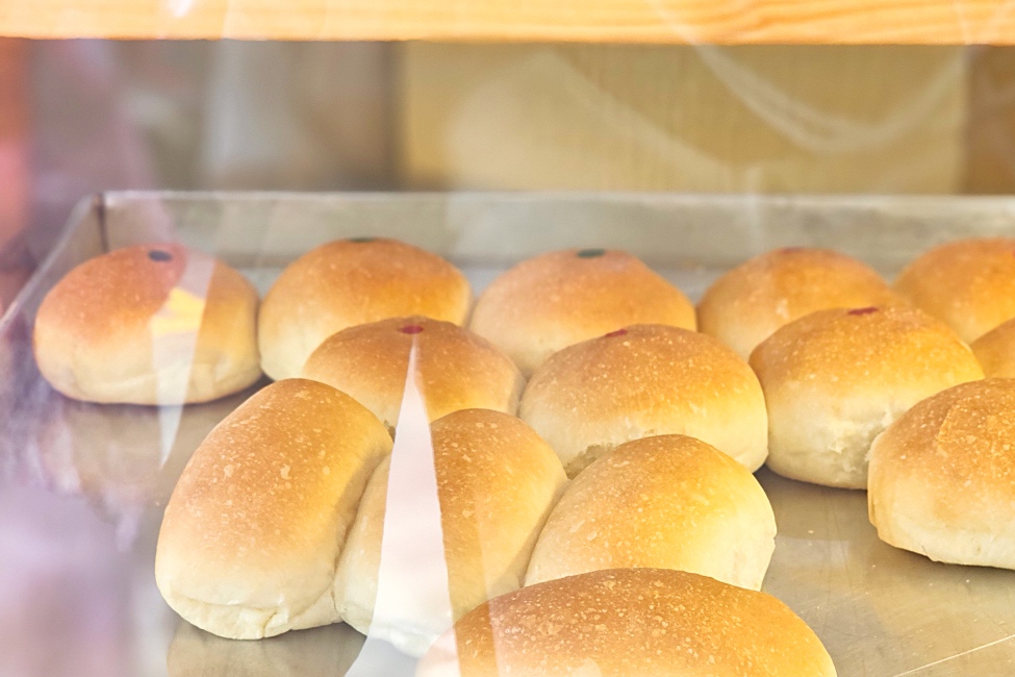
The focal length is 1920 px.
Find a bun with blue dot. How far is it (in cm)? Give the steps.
Location: (148, 328)
Endpoints: (35, 332), (255, 325)
Size in the image = √((255 − 35)² + (332 − 325)²) = 220 px
Actual size ≈ 8.0 cm
Depth = focal length × actual size / size in the image = 1920 × 8.0 / 220 = 69.8 cm
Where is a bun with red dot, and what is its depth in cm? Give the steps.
Location: (851, 384)
Endpoints: (768, 436), (945, 326)
Size in the image = √((945 − 768)² + (436 − 326)²) = 208 px
Actual size ≈ 7.2 cm
Depth = focal length × actual size / size in the image = 1920 × 7.2 / 208 = 66.5 cm
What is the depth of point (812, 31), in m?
0.538
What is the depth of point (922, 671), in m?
0.554
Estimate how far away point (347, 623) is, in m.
0.569
